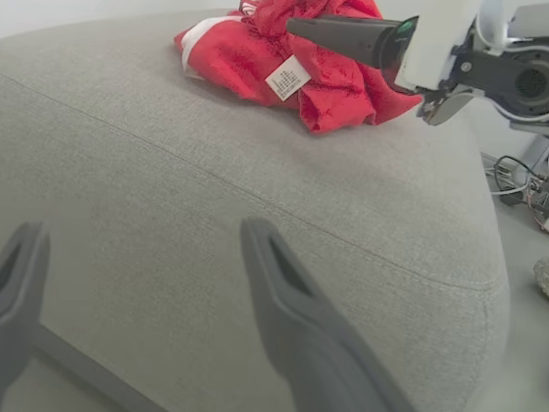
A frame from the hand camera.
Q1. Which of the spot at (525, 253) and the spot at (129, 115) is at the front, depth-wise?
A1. the spot at (129, 115)

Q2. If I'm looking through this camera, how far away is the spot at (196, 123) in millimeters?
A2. ~401 mm

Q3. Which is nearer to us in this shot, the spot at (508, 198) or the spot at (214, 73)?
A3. the spot at (214, 73)

